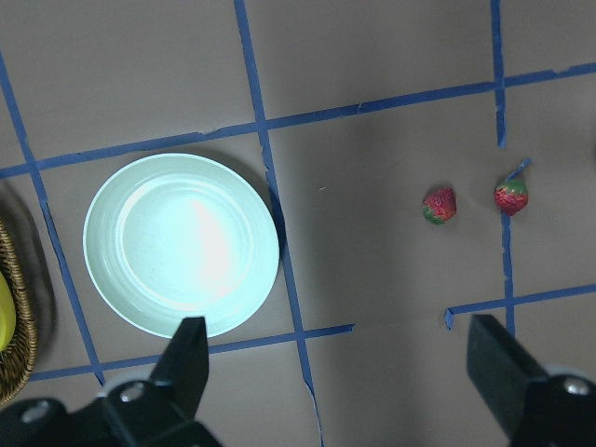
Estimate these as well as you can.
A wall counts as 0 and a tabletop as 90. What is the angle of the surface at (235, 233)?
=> 84°
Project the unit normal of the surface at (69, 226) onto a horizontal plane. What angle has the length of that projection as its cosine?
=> 90°
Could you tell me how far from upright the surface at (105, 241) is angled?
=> 62°
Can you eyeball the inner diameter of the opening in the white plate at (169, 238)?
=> 7 in
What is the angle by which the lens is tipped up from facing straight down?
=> 15°
